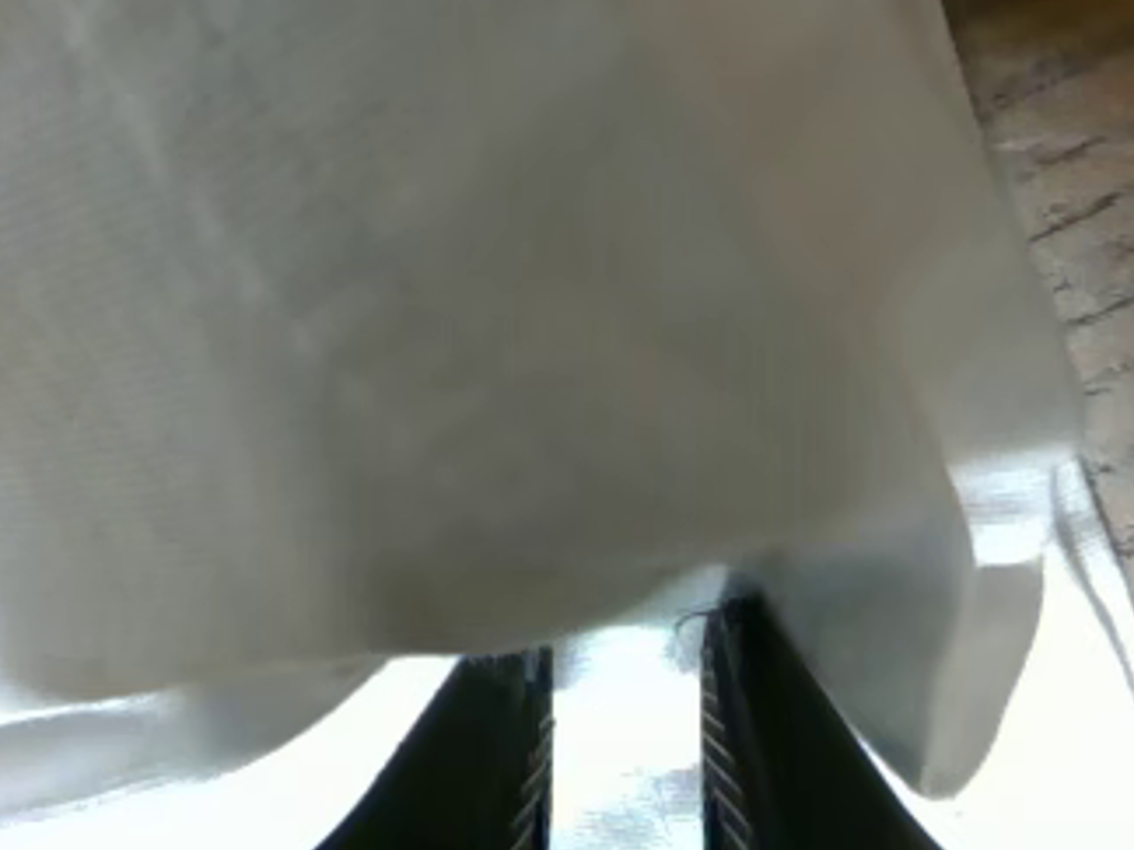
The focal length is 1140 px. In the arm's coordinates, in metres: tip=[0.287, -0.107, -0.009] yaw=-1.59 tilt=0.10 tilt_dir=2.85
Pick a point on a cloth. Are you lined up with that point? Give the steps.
Cloth: at (271, 246)
Spot straight below the gripper: (622, 661)
Error right in the image ≈ -0.023 m
Error up in the image ≈ 0.042 m
Image right, in the arm's axes = (cos(yaw), sin(yaw)) = (cos(-1.59), sin(-1.59)) = (-0.019, -1.000)
Image up, in the arm's axes = (-sin(yaw), cos(yaw)) = (1.000, -0.019)
Move = error right · image right + error up · image up = -0.023 · (-0.019, -1.000) + 0.042 · (1.000, -0.019) = (0.042, 0.022) m
Goal = tip + move = (0.287, -0.107) + (0.042, 0.022) = (0.329, -0.085) m
Distance to move = √(0.042² + 0.022²) = 0.047 m
Lined up (within 0.02 m)? 0.047 ≥ 0.02, so no
